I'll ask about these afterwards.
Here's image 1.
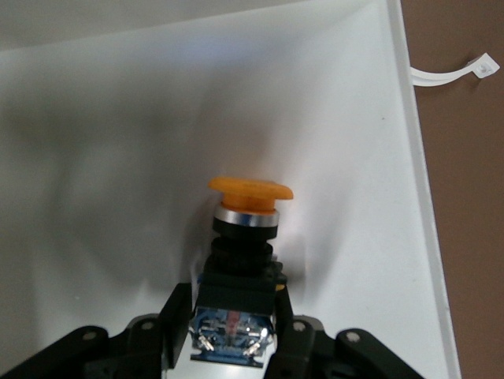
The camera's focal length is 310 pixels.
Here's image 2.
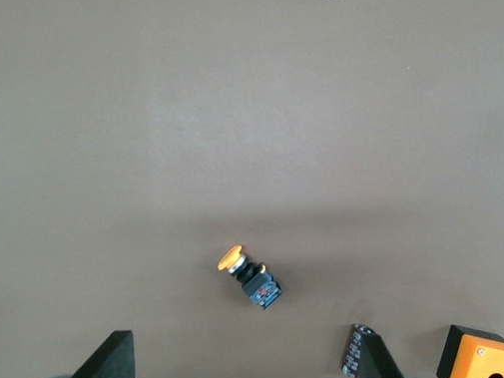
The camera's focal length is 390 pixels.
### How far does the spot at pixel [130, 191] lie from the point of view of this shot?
49.2 centimetres.

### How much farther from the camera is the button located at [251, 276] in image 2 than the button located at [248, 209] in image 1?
33.4 centimetres.

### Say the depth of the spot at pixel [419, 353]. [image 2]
49.3 centimetres.

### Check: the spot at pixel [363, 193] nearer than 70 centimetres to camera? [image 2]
Yes.

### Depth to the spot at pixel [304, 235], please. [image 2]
48.8 centimetres.

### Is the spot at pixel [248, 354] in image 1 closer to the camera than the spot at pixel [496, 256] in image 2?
Yes.

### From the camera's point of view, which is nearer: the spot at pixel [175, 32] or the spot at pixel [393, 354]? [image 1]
The spot at pixel [393, 354].

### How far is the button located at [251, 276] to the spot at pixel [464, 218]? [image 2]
28.4 centimetres.

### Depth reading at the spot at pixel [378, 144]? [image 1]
16.4 centimetres.

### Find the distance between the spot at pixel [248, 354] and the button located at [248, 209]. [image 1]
6.4 centimetres.

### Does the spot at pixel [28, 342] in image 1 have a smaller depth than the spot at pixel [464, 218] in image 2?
Yes.

